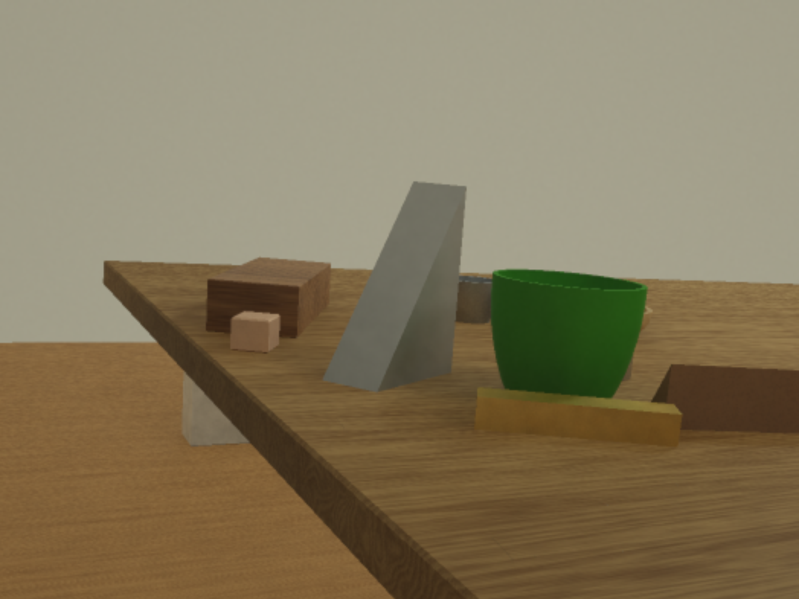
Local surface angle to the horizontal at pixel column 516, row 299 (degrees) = 88
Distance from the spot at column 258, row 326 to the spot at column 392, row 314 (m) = 0.115
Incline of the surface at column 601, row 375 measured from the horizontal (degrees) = 74
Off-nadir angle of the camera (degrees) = 82
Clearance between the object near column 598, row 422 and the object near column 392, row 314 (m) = 0.075
